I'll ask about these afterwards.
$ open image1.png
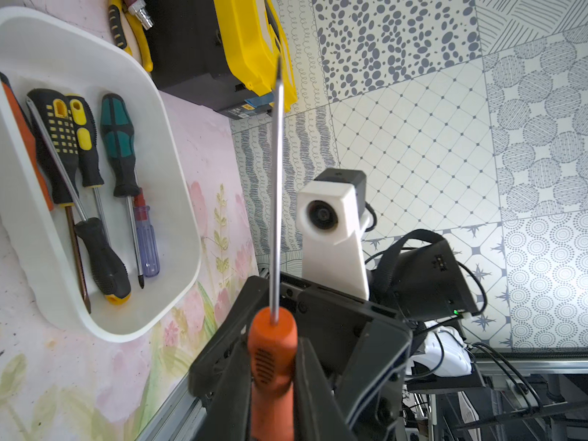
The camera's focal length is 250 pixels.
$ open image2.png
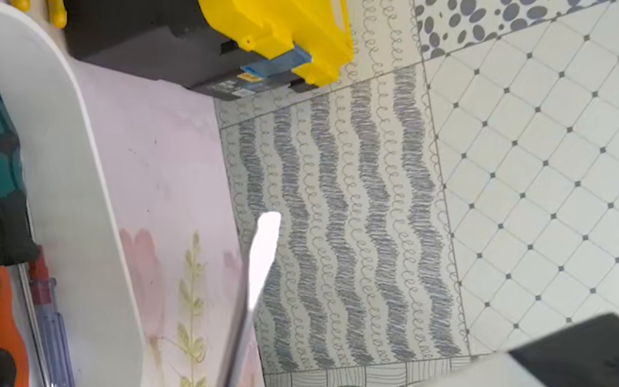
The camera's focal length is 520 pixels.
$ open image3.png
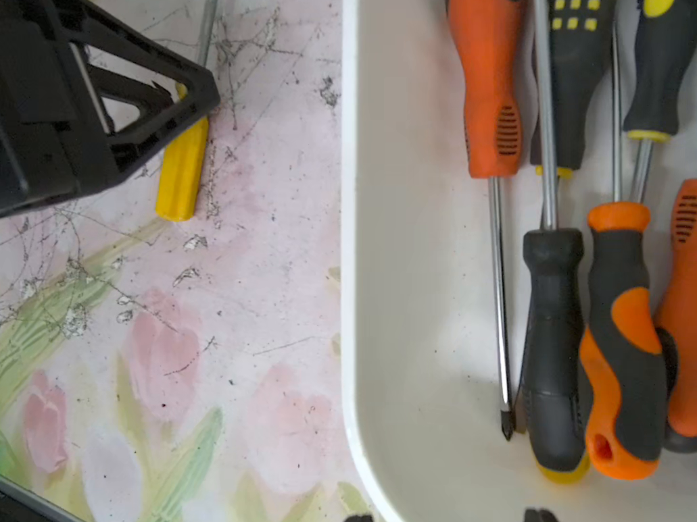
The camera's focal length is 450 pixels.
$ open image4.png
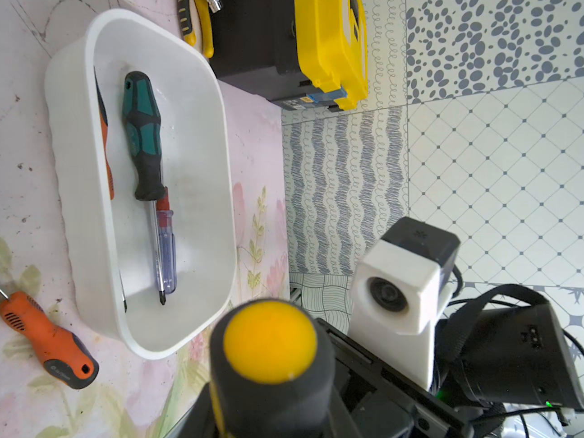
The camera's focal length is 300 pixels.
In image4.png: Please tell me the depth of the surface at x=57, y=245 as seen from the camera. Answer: 8.5 inches
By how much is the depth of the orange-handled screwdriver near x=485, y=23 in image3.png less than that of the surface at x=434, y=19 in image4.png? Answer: 19.4 inches
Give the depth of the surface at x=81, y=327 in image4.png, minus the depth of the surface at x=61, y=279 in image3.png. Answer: -4.3 inches
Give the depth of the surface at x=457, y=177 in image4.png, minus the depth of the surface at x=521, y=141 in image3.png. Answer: 19.5 inches
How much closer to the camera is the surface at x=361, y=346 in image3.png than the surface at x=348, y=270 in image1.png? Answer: 1.3 inches
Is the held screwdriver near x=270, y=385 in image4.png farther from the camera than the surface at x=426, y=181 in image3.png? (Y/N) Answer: N
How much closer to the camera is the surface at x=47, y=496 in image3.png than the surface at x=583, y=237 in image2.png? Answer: 11.6 inches
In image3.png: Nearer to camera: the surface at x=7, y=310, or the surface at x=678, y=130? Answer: The surface at x=678, y=130
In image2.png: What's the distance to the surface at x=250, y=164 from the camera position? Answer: 30.7 inches
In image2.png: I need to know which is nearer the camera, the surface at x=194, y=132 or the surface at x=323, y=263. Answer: The surface at x=194, y=132
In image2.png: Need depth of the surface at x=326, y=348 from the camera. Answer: 29.4 inches
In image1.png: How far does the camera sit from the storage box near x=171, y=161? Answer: 11.4 inches
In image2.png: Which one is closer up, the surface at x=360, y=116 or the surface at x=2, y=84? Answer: The surface at x=2, y=84
